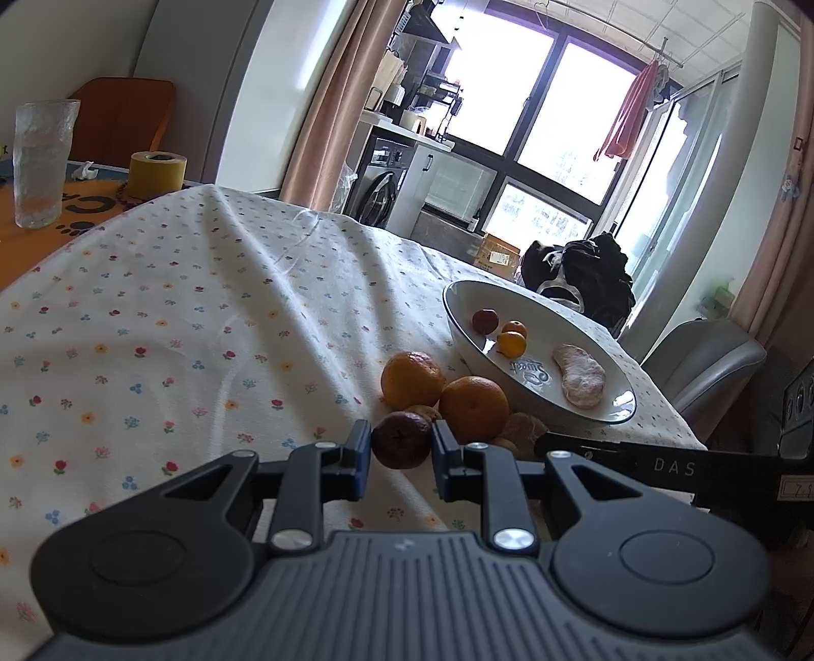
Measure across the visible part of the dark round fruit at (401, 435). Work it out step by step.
True span ≈ 2.1 cm
Edges: (401, 412), (401, 469)
Span in pixels = 469 - 412 = 57 px
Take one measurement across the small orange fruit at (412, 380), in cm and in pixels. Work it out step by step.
True span ≈ 3.9 cm
Edges: (380, 380), (444, 380)
Span in pixels = 444 - 380 = 64 px
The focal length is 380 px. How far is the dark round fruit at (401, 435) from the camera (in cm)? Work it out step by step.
Distance = focal length * true span / span in pixels = 380 * 2.1 / 57 = 14.0 cm
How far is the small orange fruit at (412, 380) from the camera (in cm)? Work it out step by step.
Distance = focal length * true span / span in pixels = 380 * 3.9 / 64 = 23.2 cm
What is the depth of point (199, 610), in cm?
3.8
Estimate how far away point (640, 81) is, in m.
1.56
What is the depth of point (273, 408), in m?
0.20
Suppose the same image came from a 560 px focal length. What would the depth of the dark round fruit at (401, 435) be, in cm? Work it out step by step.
Distance = focal length * true span / span in pixels = 560 * 2.1 / 57 = 20.6 cm
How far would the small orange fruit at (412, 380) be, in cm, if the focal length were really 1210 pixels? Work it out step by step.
Distance = focal length * true span / span in pixels = 1210 * 3.9 / 64 = 73.7 cm
